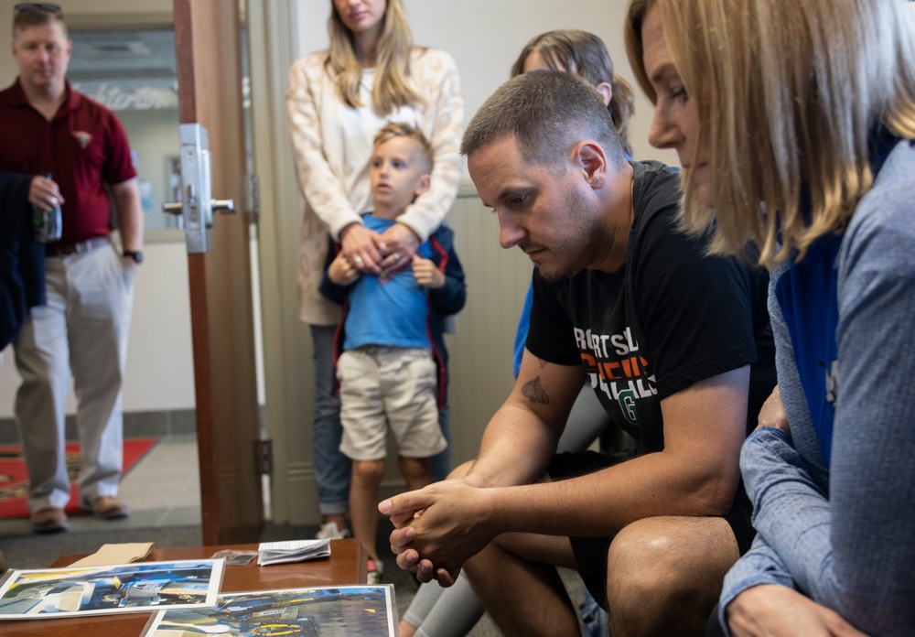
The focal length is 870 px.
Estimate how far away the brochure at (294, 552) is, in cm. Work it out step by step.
Opposite edges: (257, 555), (330, 547)
Real span ≈ 10.7 cm
Span in the image = sqrt((330 - 257)^2 + (555 - 547)^2) = 73 px
Depth = focal length * real span / span in the image = 870 * 10.7 / 73 = 127.5 cm
